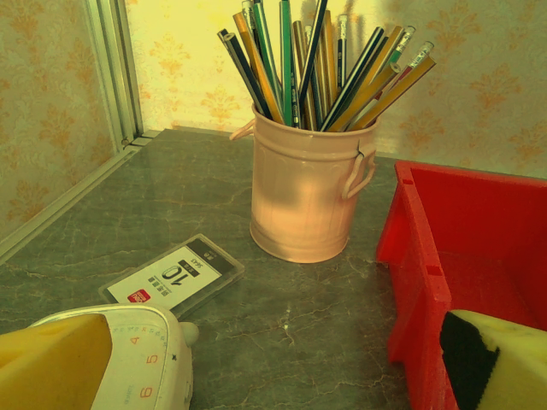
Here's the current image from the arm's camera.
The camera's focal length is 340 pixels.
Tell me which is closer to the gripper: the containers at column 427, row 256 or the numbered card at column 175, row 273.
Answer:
containers
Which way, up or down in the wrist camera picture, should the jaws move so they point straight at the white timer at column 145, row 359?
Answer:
down
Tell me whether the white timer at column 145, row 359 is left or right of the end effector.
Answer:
left
